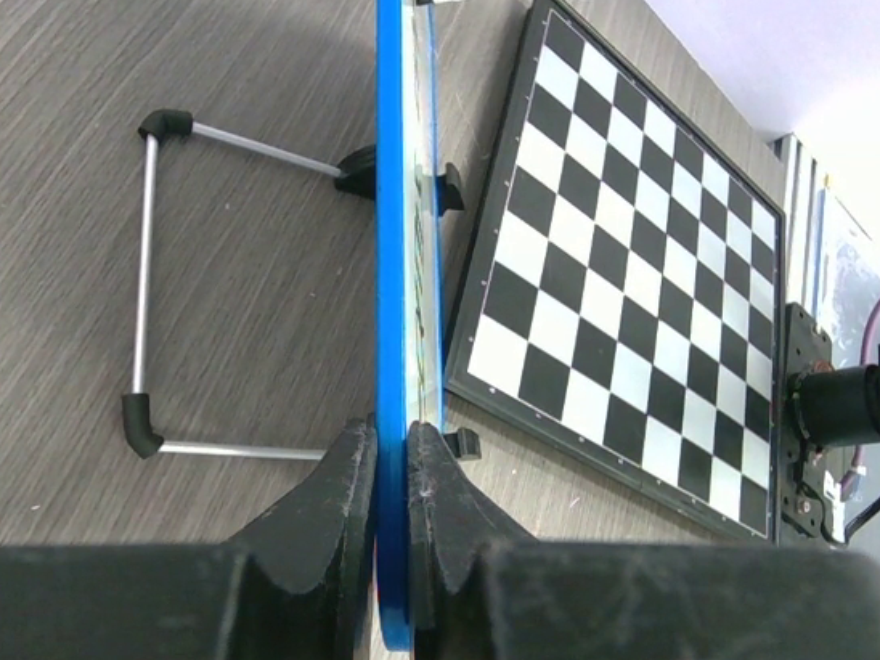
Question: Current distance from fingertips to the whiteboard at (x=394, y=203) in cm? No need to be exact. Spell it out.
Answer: Five centimetres

